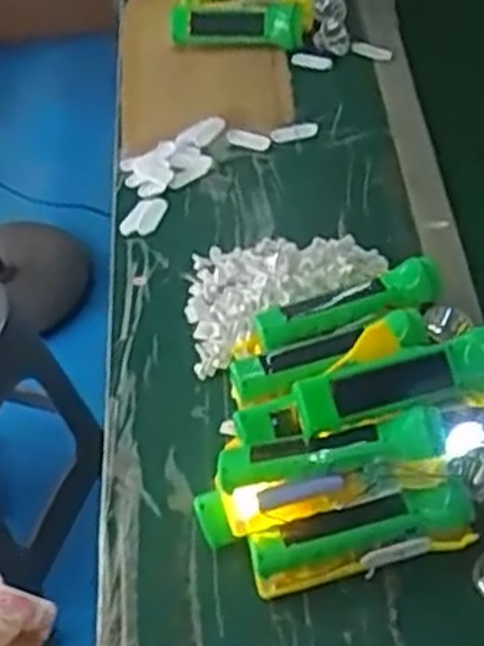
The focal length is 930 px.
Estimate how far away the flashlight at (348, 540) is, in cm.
67.2
